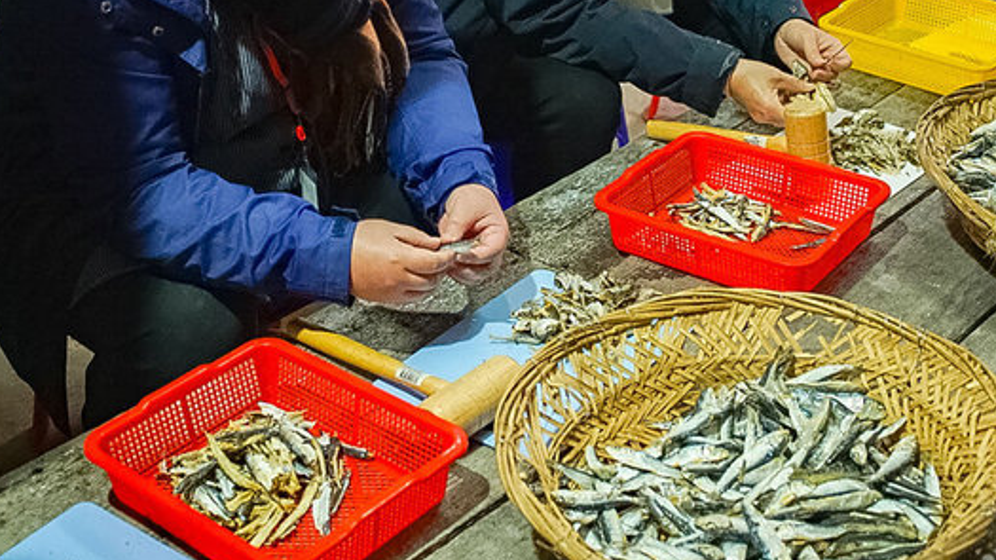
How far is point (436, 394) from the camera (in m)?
1.897
